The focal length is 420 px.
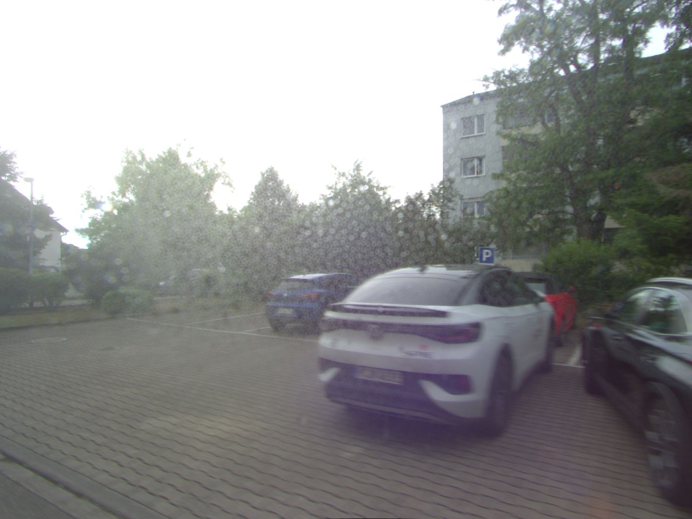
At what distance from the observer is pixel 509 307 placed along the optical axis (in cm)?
451

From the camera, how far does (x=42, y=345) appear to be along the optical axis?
30.7ft

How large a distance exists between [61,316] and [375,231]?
56.6ft

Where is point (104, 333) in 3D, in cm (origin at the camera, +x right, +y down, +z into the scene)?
(-608, 179, 1101)

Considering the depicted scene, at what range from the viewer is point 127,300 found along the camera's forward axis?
46.6 ft

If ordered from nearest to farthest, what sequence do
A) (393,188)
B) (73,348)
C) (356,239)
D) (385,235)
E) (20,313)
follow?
(73,348) → (20,313) → (356,239) → (385,235) → (393,188)

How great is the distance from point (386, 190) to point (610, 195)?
1765cm

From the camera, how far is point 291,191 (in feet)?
134

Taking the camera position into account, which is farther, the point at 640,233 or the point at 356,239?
the point at 356,239

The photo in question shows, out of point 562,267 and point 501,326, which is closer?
point 501,326

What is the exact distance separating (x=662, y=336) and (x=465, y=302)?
1671 millimetres

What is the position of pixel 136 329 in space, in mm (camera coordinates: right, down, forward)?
(-5506, 1777, 11425)

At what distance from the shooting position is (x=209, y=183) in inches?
578

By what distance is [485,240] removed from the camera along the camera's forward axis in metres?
13.8

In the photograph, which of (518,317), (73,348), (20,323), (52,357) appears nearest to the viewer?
(518,317)

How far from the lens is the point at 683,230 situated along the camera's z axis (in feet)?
32.1

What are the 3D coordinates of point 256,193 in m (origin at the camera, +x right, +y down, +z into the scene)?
(-8.44, -6.04, 40.80)

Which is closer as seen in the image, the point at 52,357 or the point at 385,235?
the point at 52,357

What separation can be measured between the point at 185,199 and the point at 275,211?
23.0 m

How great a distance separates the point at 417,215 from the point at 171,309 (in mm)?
9295

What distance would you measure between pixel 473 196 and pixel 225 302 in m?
19.0

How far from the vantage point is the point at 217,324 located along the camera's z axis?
40.8 ft

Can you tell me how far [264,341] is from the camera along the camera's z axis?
9646mm
